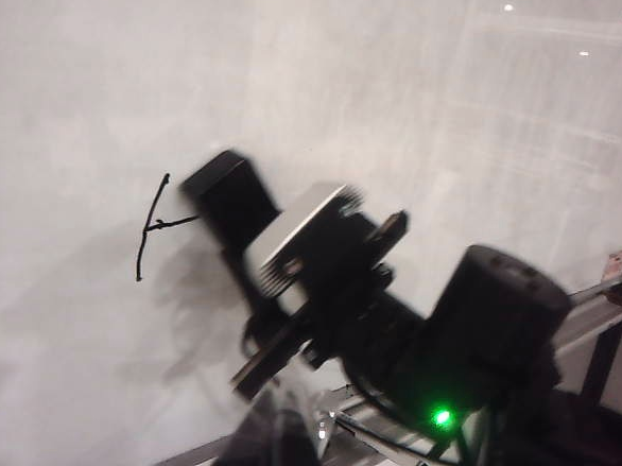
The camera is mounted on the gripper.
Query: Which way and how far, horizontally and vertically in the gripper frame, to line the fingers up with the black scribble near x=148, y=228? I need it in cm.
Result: Left 11.5 cm, down 9.6 cm.
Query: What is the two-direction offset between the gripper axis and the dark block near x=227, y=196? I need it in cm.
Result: Left 6.0 cm, down 7.7 cm.
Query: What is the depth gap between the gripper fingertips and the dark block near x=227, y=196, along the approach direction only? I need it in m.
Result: Approx. 0.241 m.
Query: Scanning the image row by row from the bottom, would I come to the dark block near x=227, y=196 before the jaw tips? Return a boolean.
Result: False.
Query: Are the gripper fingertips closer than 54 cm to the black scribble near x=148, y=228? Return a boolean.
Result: True
